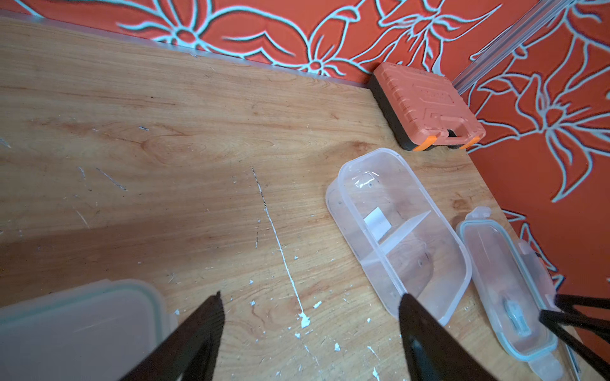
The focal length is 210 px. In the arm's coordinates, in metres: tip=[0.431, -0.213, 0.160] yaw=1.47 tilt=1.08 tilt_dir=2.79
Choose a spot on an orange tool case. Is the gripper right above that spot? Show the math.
Orange tool case: at (429, 115)
Spot straight below the gripper: (247, 317)
Gap right in the picture ≈ 0.300 m
Gap up in the picture ≈ 0.328 m
Picture right, in the arm's axes = (cos(yaw), sin(yaw)) = (cos(1.47), sin(1.47)) = (0.101, 0.995)
Picture up, in the arm's axes = (-sin(yaw), cos(yaw)) = (-0.995, 0.101)
Move = gap right * picture right + gap up * picture up = 0.300 * (0.101, 0.995) + 0.328 * (-0.995, 0.101) = (-0.296, 0.332) m
New position = tip + move = (0.431, -0.213) + (-0.296, 0.332) = (0.135, 0.119) m
Distance to move = sqrt((-0.296)^2 + 0.332^2) = 0.445 m
Lined up (within 0.02 m)? 0.445 >= 0.02, so no
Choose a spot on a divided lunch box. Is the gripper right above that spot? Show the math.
Divided lunch box: at (378, 209)
Spot straight below the gripper: (247, 317)
Gap right in the picture ≈ 0.183 m
Gap up in the picture ≈ 0.139 m
Picture right, in the arm's axes = (cos(yaw), sin(yaw)) = (cos(1.47), sin(1.47)) = (0.101, 0.995)
Picture up, in the arm's axes = (-sin(yaw), cos(yaw)) = (-0.995, 0.101)
Move = gap right * picture right + gap up * picture up = 0.183 * (0.101, 0.995) + 0.139 * (-0.995, 0.101) = (-0.120, 0.196) m
New position = tip + move = (0.431, -0.213) + (-0.120, 0.196) = (0.311, -0.017) m
Distance to move = sqrt((-0.120)^2 + 0.196^2) = 0.230 m
Lined up (within 0.02 m)? 0.230 >= 0.02, so no
